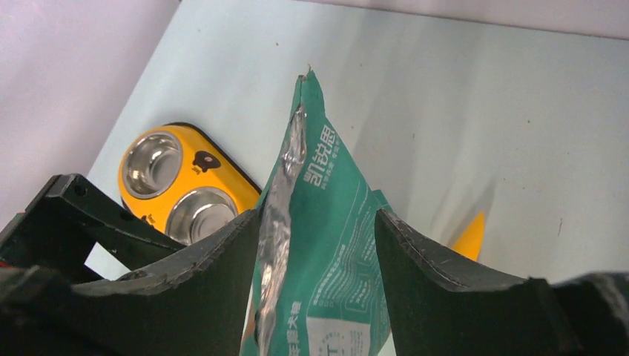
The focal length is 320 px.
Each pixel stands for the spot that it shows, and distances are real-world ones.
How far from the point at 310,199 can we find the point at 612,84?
54.8 cm

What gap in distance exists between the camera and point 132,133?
2.254ft

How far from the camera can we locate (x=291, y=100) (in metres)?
0.61

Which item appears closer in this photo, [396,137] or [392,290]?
[392,290]

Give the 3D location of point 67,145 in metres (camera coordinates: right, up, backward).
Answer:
(-0.540, 0.073, -0.682)

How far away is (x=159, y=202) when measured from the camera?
56.2cm

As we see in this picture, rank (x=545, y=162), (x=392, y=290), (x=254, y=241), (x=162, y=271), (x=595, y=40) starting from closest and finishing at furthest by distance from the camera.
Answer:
(x=162, y=271) → (x=392, y=290) → (x=254, y=241) → (x=545, y=162) → (x=595, y=40)

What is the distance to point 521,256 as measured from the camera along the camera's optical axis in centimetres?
44.0

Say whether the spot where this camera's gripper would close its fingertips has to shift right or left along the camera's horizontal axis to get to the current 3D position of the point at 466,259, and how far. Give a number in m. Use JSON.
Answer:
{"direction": "right", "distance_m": 0.043}

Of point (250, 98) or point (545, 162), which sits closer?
point (545, 162)

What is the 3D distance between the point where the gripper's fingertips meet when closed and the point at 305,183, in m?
0.04

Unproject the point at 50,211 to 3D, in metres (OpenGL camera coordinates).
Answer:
(-0.162, -0.020, -0.192)

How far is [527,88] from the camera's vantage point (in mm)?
504

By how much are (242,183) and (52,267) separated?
0.38 m

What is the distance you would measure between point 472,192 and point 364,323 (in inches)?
12.59

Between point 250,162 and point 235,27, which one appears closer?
point 250,162

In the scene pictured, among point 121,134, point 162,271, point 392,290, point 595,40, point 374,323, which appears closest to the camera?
point 162,271

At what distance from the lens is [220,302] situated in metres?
0.09

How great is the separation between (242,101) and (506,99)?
0.47 m

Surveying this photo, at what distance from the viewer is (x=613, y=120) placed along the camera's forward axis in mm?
460

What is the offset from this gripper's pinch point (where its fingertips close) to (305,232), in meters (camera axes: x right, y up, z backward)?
(-0.007, -0.015, -0.042)

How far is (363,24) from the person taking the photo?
24.33 inches

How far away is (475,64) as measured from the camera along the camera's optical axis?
21.13 inches

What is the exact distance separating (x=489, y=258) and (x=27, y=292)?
0.51m

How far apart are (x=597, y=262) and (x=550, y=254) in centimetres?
5.3

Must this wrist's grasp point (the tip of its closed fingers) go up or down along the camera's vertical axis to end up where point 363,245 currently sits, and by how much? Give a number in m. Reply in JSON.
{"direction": "down", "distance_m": 0.031}

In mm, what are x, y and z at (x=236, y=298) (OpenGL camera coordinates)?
(-27, -40, -106)
